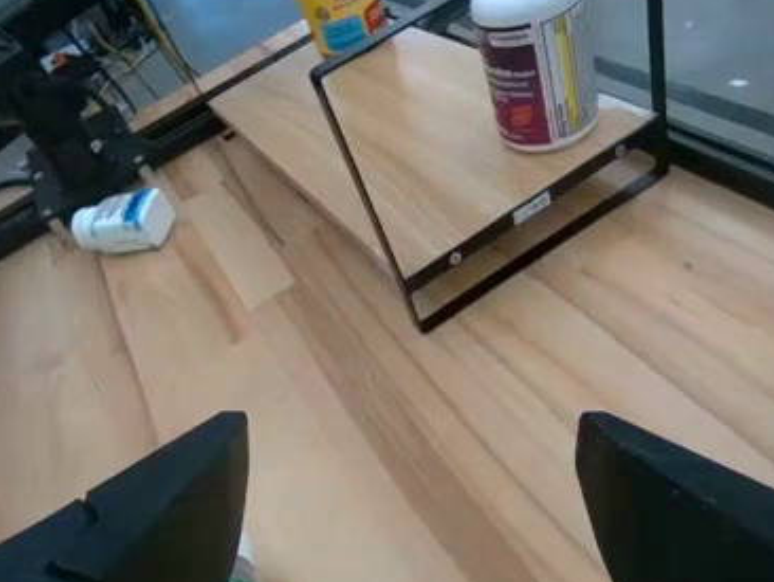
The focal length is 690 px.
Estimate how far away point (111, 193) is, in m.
0.705
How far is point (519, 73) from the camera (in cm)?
40.0
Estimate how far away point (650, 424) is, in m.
0.337
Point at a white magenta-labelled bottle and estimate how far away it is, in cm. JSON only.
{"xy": [527, 7], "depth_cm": 37.6}
